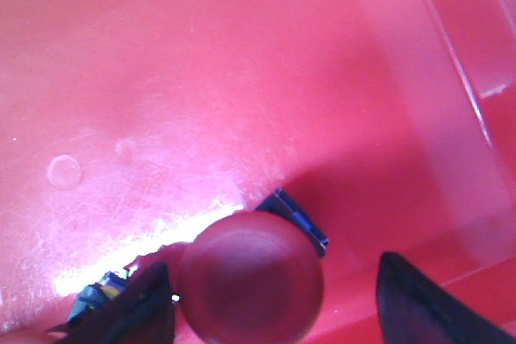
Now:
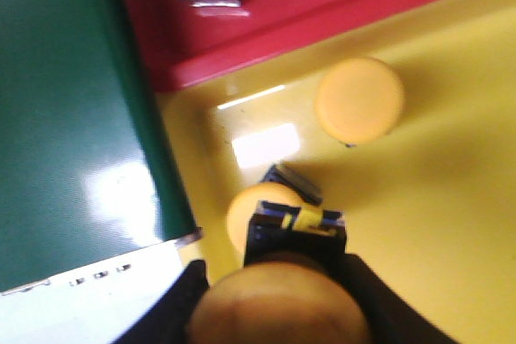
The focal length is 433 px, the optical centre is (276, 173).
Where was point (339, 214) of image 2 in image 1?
moved
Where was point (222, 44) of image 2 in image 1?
out of view
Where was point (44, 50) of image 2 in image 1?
out of view
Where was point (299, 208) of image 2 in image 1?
moved
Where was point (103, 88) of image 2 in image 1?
out of view
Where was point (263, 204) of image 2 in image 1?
moved
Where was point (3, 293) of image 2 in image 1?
out of view
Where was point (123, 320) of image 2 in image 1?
out of view
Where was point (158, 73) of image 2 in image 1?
out of view
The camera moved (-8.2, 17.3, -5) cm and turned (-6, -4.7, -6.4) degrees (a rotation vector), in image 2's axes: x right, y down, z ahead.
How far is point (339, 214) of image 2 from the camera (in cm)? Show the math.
In image 1: it moved, so can't triangulate
Estimated depth: about 11.2 cm
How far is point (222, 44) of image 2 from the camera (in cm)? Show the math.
In image 1: out of view, so can't triangulate
Estimated depth: about 26.9 cm
